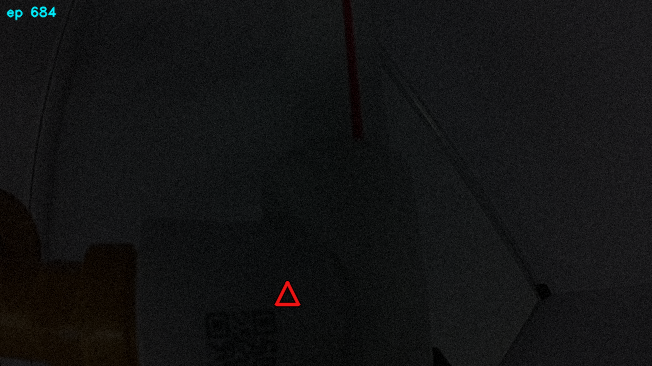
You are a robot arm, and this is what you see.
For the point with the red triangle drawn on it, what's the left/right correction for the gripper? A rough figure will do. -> Approximately 0.01 metres to the left.
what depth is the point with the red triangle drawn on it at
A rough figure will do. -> 0.06 metres from the camera.
